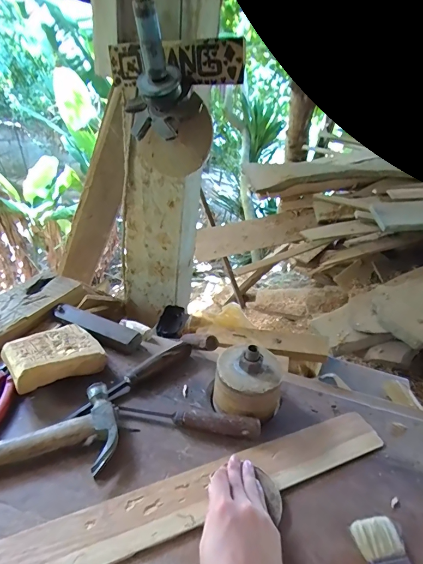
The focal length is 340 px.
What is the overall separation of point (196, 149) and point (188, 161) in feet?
0.102

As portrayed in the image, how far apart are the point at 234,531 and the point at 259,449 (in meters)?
0.150

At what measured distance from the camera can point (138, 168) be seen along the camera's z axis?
740 mm

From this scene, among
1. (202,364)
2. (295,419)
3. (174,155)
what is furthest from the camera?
(174,155)

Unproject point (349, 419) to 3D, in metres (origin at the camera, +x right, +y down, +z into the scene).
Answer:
(0.214, 0.213, 0.536)

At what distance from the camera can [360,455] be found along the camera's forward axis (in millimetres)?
482

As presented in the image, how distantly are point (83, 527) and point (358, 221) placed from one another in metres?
2.094

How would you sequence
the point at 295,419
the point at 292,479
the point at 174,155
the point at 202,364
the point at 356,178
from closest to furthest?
the point at 292,479, the point at 295,419, the point at 202,364, the point at 174,155, the point at 356,178

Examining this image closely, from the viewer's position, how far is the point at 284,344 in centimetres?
73.5

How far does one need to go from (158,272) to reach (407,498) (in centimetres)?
65.3

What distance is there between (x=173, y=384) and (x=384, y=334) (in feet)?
4.336

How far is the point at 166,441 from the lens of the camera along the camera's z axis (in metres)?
0.488

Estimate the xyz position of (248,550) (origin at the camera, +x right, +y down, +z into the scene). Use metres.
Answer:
(0.034, 0.250, 0.322)

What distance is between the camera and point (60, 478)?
1.414 feet

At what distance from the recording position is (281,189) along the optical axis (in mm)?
2295

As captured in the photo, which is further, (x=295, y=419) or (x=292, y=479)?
(x=295, y=419)

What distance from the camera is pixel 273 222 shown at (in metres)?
2.115

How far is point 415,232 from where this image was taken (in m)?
2.039

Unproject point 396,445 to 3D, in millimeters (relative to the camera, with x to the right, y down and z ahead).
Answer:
(269, 239, 502)

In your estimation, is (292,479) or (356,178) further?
(356,178)

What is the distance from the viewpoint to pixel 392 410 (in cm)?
57.1

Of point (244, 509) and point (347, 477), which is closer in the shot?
point (244, 509)

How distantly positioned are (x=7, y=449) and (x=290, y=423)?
0.387m
